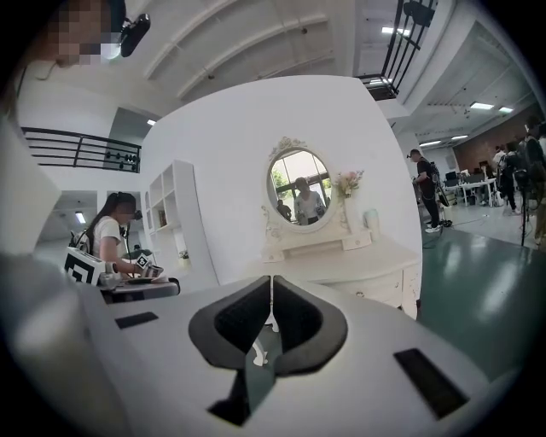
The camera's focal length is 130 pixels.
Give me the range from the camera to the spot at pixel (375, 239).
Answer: The depth is 65.9 centimetres.
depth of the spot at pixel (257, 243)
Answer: It's roughly 103.5 centimetres from the lens.
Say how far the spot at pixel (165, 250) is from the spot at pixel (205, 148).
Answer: ~136.5 centimetres
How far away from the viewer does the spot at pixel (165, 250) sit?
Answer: Somewhere near 137.0 centimetres.
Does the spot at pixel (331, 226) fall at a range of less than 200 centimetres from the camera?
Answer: Yes.
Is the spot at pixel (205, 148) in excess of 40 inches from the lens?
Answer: Yes.
